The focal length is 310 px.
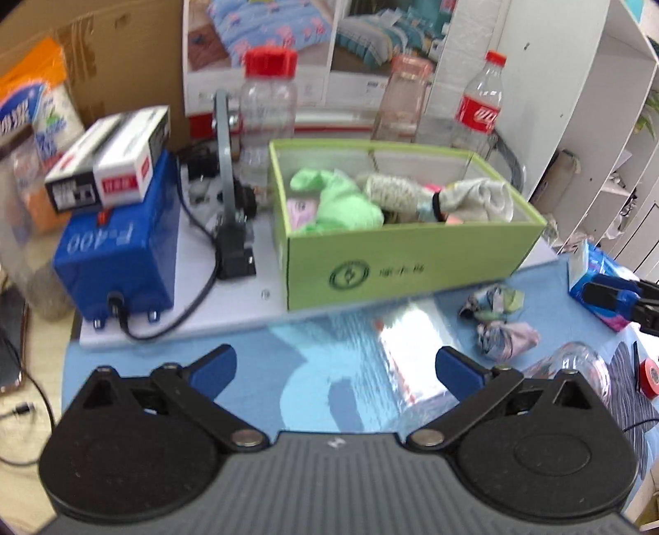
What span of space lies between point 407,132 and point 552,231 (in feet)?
1.642

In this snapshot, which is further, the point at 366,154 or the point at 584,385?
the point at 366,154

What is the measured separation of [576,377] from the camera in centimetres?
7.4

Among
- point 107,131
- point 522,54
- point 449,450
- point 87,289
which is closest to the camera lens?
point 449,450

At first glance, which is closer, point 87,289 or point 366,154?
point 87,289

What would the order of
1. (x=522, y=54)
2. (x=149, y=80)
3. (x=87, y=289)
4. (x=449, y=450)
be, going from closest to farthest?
(x=449, y=450) < (x=87, y=289) < (x=149, y=80) < (x=522, y=54)

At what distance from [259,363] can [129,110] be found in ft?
1.253

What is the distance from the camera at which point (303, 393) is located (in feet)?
0.774

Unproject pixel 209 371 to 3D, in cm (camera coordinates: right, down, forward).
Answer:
(-5.1, 3.8, 10.7)

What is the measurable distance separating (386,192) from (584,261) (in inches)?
13.00

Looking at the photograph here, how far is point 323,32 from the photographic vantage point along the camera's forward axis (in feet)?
1.067

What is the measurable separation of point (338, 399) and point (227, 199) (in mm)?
203

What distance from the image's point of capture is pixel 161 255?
23.4 centimetres

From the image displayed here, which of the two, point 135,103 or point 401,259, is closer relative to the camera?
point 401,259

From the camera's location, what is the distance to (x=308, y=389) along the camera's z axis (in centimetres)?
23.9

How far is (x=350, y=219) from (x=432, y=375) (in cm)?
15.9

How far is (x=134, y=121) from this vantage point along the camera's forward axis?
0.805 feet

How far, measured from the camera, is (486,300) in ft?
0.949

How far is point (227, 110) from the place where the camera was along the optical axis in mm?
277

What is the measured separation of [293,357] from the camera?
25.6cm

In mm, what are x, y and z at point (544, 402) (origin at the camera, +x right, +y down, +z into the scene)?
(57, 35, 65)

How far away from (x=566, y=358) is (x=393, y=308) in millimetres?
174

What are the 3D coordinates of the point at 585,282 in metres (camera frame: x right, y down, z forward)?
(0.352, 0.012, 0.336)
